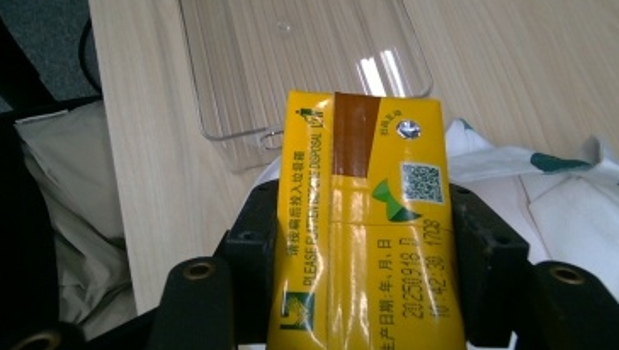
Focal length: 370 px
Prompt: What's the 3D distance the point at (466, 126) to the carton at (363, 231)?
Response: ~24.6 cm

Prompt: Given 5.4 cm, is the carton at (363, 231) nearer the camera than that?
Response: no

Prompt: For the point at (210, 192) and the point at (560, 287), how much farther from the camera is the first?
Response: ~23.7 cm

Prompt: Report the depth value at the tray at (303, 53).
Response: ~33.5 cm

